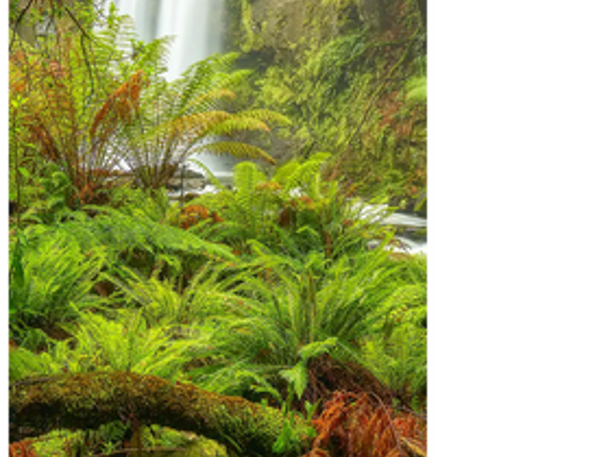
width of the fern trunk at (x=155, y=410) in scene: 0.26 metres
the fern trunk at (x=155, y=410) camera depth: 4.43 metres
